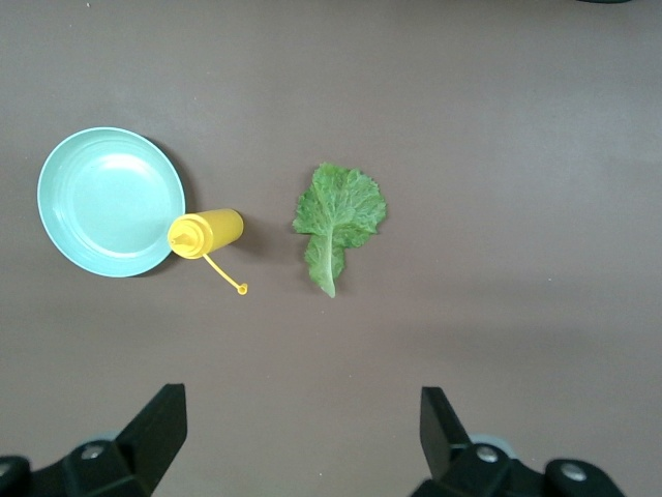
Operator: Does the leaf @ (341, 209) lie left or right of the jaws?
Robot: right
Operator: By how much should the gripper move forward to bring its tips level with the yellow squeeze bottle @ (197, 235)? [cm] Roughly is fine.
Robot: about 25 cm
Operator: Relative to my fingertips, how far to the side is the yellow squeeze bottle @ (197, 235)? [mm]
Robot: 125 mm to the left
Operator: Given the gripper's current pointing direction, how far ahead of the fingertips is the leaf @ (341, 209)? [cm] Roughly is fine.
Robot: about 37 cm
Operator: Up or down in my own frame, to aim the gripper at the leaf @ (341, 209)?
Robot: up
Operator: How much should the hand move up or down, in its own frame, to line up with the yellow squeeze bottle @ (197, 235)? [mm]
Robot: 46 mm up
